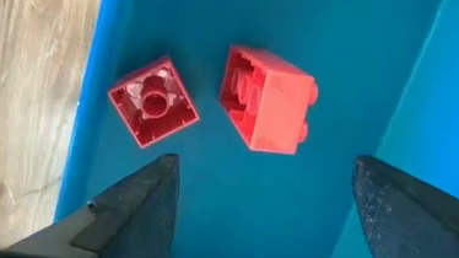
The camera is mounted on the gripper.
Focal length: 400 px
Q1. If I add a logo on one half, which half makes it overlap the red block located at (x=149, y=96), right or left?
(A) right
(B) left
A1. B

Q2. I want a half-size crop that includes the red block located at (x=149, y=96). Which half do I discard, left or right?
(A) right
(B) left
A2. A

